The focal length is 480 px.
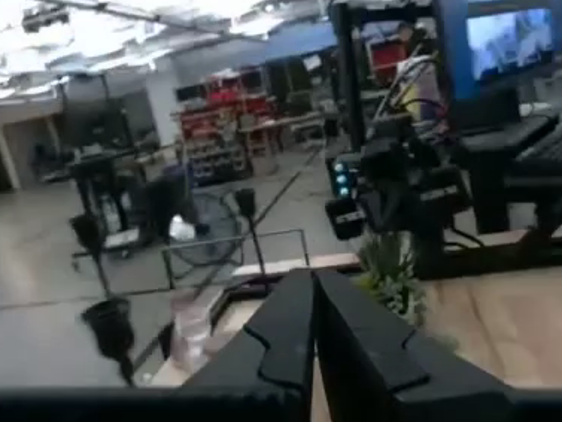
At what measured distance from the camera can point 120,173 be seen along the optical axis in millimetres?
4196

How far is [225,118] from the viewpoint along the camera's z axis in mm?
5036

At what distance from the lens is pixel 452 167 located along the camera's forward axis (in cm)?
61.6

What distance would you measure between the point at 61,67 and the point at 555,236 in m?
4.986

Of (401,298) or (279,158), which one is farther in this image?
(279,158)

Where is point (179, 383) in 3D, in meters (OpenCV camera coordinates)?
(-0.119, 0.203, 0.565)

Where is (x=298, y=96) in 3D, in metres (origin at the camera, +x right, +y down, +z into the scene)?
(0.188, -1.230, 5.169)

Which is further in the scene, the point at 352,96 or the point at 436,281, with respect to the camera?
the point at 352,96

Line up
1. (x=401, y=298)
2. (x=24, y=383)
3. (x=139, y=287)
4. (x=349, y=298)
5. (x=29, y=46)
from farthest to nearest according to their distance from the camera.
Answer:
(x=29, y=46)
(x=139, y=287)
(x=24, y=383)
(x=401, y=298)
(x=349, y=298)

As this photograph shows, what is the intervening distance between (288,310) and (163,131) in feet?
16.992

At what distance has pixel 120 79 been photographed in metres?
4.877

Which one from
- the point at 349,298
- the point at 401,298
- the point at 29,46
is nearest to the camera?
the point at 349,298

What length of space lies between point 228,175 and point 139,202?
1215 millimetres

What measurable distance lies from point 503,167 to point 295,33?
4.414m

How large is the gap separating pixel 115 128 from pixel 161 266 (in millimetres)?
1567

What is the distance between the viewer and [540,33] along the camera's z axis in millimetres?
1356

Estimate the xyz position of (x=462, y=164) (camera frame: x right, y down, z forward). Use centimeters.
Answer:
(41.4, -10.6, 110.7)

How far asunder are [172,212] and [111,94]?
177.1 cm

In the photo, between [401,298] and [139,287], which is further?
[139,287]

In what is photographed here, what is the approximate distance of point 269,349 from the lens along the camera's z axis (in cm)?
6.9

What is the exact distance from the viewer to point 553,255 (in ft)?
2.609

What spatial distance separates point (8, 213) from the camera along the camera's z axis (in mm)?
5238

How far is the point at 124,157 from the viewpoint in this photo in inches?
164.72
